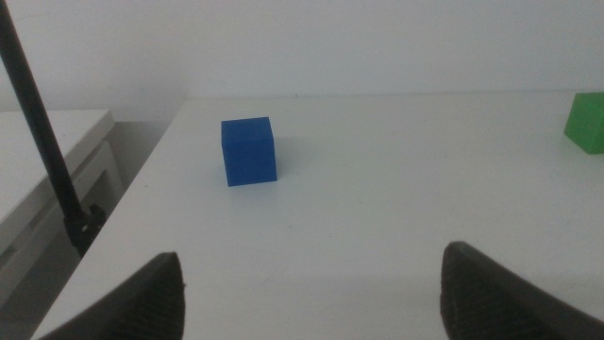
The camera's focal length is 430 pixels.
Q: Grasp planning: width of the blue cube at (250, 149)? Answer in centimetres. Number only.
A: 5.2
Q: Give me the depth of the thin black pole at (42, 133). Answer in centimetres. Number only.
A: 44.1
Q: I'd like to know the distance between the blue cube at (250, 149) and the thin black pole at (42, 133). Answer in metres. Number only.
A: 0.215
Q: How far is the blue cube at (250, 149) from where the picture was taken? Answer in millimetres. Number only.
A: 428
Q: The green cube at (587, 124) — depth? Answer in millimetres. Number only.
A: 474
